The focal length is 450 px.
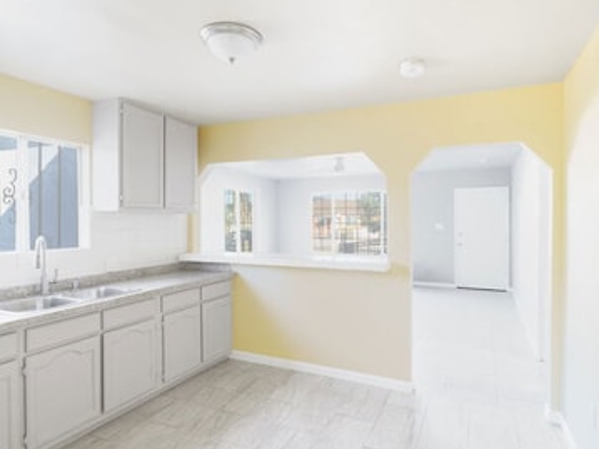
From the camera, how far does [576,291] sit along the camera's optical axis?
2426 mm

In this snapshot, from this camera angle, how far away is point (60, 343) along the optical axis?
102 inches

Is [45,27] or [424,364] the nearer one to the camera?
[45,27]

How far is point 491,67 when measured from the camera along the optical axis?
2623 mm

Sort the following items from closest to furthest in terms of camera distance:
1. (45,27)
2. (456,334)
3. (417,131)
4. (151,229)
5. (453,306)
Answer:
(45,27) → (417,131) → (151,229) → (456,334) → (453,306)

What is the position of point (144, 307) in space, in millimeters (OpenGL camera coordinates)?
(-1048, -568, -3135)

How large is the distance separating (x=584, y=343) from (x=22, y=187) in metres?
3.54

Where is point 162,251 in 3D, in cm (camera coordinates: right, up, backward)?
(-120, -24, -406)

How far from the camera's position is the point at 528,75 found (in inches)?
108

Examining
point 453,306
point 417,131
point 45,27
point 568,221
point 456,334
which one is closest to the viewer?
point 45,27

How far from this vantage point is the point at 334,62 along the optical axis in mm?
2604

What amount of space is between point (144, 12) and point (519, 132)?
7.80ft

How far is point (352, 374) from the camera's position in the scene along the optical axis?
11.6 ft

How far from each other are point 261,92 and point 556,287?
2.36 m

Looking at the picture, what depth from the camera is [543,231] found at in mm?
3872

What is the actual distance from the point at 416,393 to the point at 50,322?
2.47m

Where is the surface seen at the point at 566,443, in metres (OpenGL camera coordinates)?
(1.57, -1.28, -2.57)

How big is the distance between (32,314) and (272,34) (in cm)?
191

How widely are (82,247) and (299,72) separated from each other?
203 cm

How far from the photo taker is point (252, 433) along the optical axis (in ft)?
9.03

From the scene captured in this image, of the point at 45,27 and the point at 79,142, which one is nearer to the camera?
the point at 45,27

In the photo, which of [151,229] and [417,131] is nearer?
[417,131]

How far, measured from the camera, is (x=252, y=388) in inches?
135
